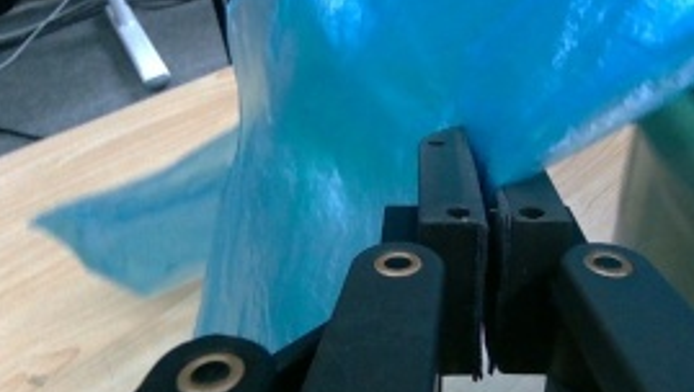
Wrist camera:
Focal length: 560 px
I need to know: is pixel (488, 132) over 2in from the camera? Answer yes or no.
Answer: yes
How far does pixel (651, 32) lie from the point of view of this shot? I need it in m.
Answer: 0.086m, roughly.
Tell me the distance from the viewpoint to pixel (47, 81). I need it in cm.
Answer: Around 165.3cm.
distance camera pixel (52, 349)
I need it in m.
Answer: Roughly 0.322m.
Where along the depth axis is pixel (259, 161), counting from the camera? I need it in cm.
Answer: 18.3cm, roughly.
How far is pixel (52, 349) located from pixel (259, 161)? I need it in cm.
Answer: About 20.9cm apart.
